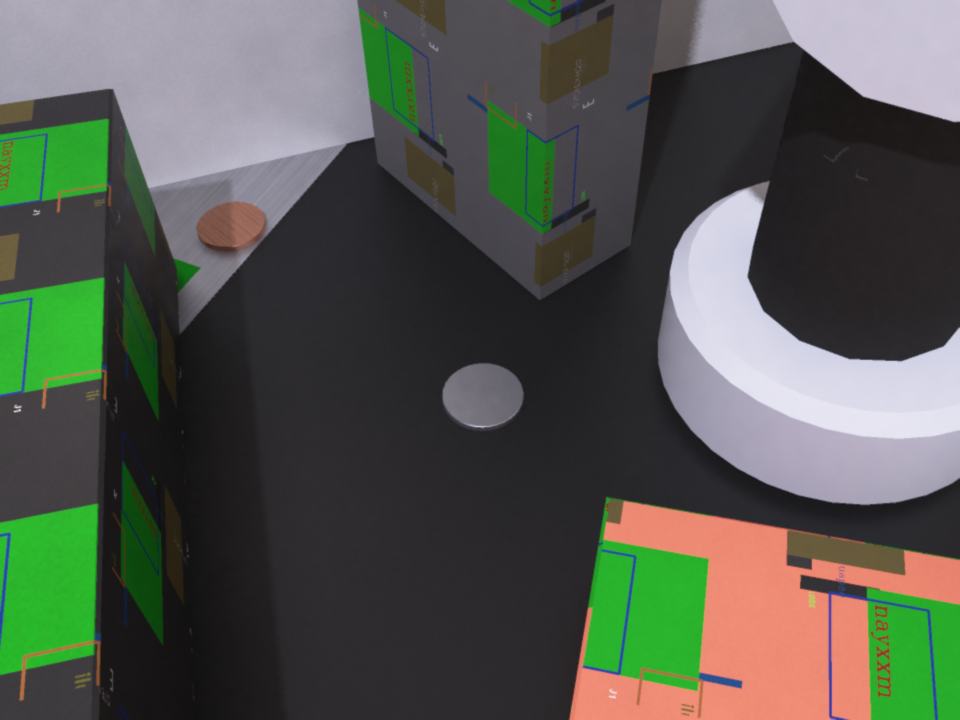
1. The coin at column 231, row 226 is how far from the camera (centimetres)?
30.9 centimetres
2. The surface at column 303, row 645 — depth (centimetres)?
22.2 centimetres
3. How far away from the viewer does the surface at column 788, row 40 sit (centimetres)?
37.2 centimetres
4. What's the distance from my viewpoint to the surface at column 851, row 318 (centimetres)?
21.8 centimetres
